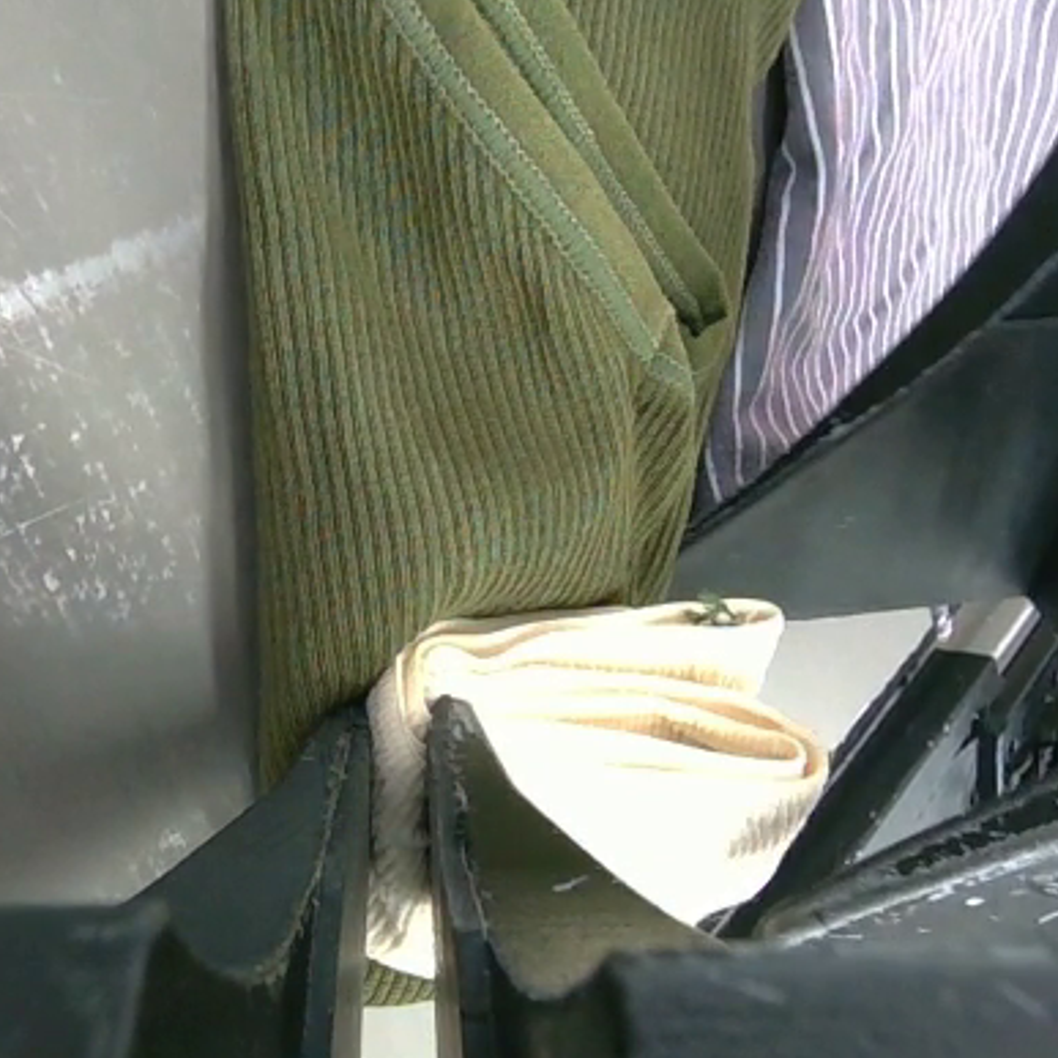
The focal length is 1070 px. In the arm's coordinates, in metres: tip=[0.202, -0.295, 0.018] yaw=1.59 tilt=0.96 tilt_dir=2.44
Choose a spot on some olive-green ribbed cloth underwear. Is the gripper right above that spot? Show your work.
Olive-green ribbed cloth underwear: at (493, 124)
Spot straight below the gripper: (350, 711)
Offset right in the picture: about 0.008 m
Offset up in the picture: about 0.078 m
Picture right, in the arm's axes = (cos(yaw), sin(yaw)) = (cos(1.59), sin(1.59)) = (-0.019, 1.000)
Picture up, in the arm's axes = (-sin(yaw), cos(yaw)) = (-1.000, -0.019)
Move = offset right * picture right + offset up * picture up = 0.008 * (-0.019, 1.000) + 0.078 * (-1.000, -0.019) = (-0.078, 0.007) m
Goal = tip + move = (0.202, -0.295) + (-0.078, 0.007) = (0.124, -0.288) m
Distance to move = sqrt((-0.078)^2 + 0.007^2) = 0.078 m
Lined up (within 0.02 m)? 0.078 >= 0.02, so no
